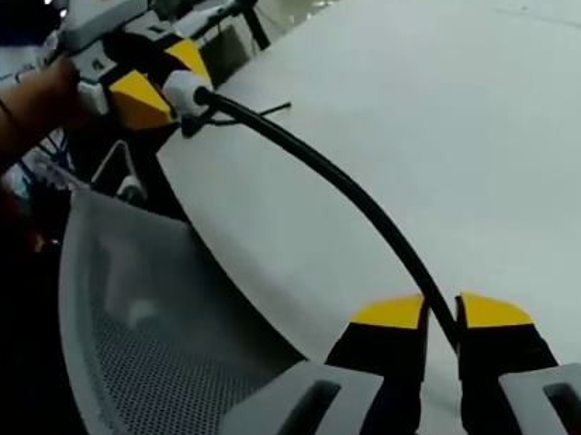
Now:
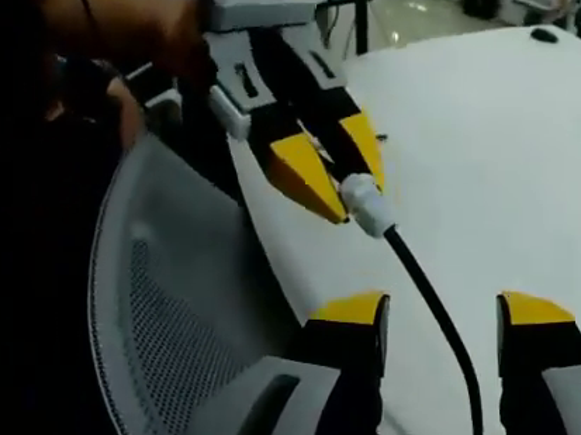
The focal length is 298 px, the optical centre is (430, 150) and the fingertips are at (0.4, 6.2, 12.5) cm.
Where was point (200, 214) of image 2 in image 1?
[146, 241]
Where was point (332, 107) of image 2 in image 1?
[161, 48]
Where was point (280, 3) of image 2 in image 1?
[114, 6]
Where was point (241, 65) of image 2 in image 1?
[95, 60]
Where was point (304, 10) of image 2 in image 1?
[135, 3]
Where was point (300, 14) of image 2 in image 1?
[134, 8]
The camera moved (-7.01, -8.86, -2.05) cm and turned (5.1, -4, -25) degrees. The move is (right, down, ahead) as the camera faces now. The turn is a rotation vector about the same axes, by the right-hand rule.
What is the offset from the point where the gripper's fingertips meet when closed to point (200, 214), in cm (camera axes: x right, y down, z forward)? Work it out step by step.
Match in image 1: (146, 241)
Lens distortion: too large to triangulate
Depth by eye: about 23.6 cm
Right of the camera: about -23.9 cm
Down from the camera: about 6.7 cm
Offset = (right, down, depth) - fingertips = (-23.9, 6.7, 23.6) - (0.4, 6.2, 12.5) = (-24.3, 0.5, 11.1) cm
Between the fingers? no
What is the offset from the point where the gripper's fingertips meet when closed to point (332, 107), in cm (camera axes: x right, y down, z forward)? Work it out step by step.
Match in image 1: (161, 48)
Lens distortion: too large to triangulate
Depth by eye: about 16.6 cm
Right of the camera: about -5.7 cm
Down from the camera: about -2.5 cm
Offset = (right, down, depth) - fingertips = (-5.7, -2.5, 16.6) - (0.4, 6.2, 12.5) = (-6.1, -8.7, 4.1) cm
Between the fingers? no
